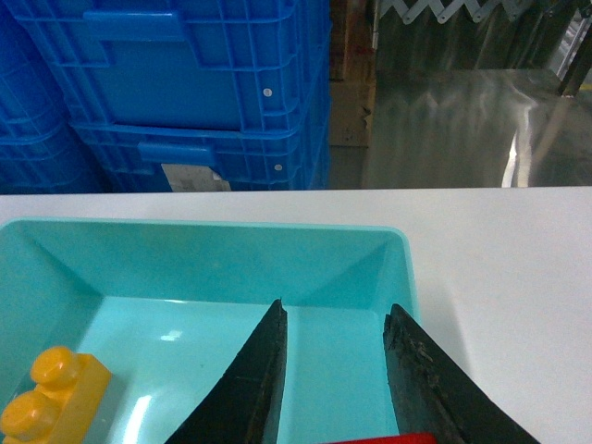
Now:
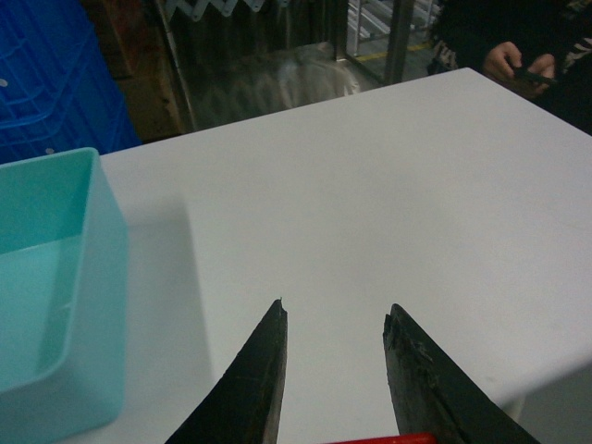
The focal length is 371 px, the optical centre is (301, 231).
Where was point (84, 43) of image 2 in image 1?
[324, 45]
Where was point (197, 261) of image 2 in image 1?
hidden
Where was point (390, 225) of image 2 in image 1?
out of view
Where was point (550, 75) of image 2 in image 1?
out of view
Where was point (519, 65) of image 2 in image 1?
out of view
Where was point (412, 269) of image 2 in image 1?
out of view
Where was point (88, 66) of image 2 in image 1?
[320, 69]
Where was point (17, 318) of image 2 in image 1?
hidden
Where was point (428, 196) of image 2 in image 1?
out of view
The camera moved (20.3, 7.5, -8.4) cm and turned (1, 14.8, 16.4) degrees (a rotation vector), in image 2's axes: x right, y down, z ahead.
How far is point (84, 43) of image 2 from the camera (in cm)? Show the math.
In image 1: (324, 45)
Lens distortion: small
Without the rotation = (324, 45) rotated by (-1, -14.8, -16.4) degrees = (174, 61)
Shift in x = 174 - 84 = 90 px
Pixels from centre = 174 - 301 = -127 px
Depth = (focal length · move right - pixels from centre · move ahead) / shift = (371 · 20.3 - (-127) · (-8.4)) / 90 = (7531.3 - 1066.8) / 90 = 6464.5 / 90 = 71.8 cm
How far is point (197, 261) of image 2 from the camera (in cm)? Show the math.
In image 1: hidden, so can't triangulate
Depth ≈ 38.6 cm
